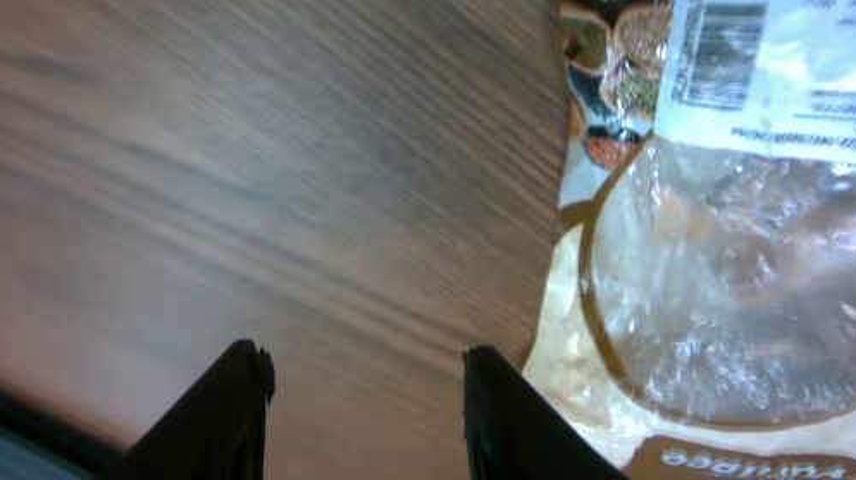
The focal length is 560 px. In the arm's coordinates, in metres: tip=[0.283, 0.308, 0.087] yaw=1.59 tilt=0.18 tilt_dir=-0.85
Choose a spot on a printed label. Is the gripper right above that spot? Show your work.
Printed label: at (800, 74)
Going straight down, the gripper lands at: (421, 127)
Error right in the picture ≈ 0.081 m
Error up in the picture ≈ 0.036 m
Picture right, in the arm's axes = (cos(yaw), sin(yaw)) = (cos(1.59), sin(1.59)) = (-0.019, 1.000)
Picture up, in the arm's axes = (-sin(yaw), cos(yaw)) = (-1.000, -0.019)
Move = error right × picture right + error up × picture up = 0.081 × (-0.019, 1.000) + 0.036 × (-1.000, -0.019) = (-0.038, 0.080) m
New position = tip + move = (0.283, 0.308) + (-0.038, 0.080) = (0.245, 0.388) m
Length of the move = √((-0.038)² + 0.080²) = 0.089 m
Lined up (within 0.02 m)? 0.089 ≥ 0.02, so no
